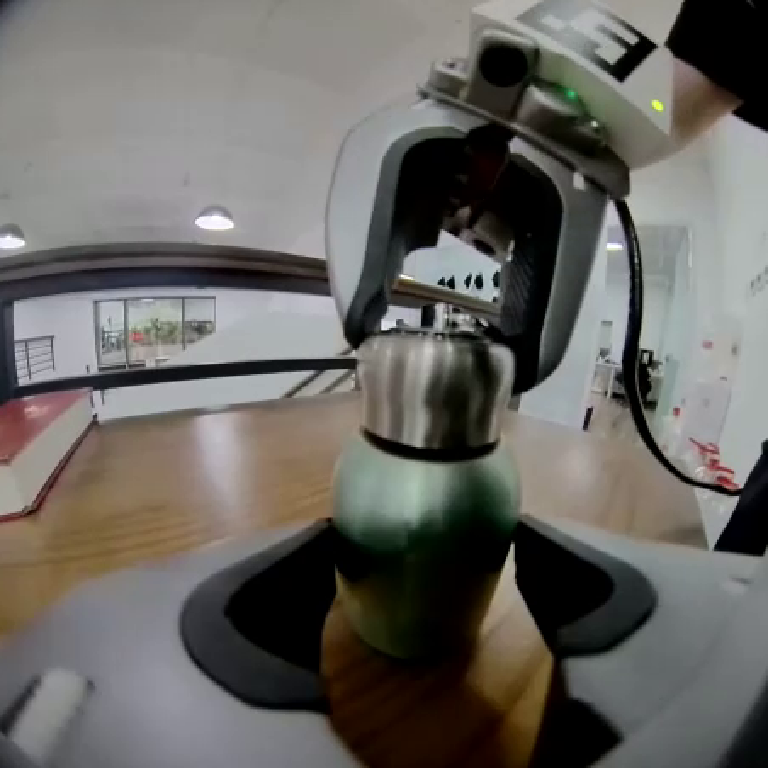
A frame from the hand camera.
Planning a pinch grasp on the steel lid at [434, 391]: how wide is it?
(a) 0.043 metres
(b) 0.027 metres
a
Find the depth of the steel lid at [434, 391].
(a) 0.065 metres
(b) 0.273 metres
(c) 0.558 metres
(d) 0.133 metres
a
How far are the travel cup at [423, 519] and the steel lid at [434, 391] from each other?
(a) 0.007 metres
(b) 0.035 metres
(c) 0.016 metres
b
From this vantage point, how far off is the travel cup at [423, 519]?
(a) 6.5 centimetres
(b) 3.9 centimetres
a
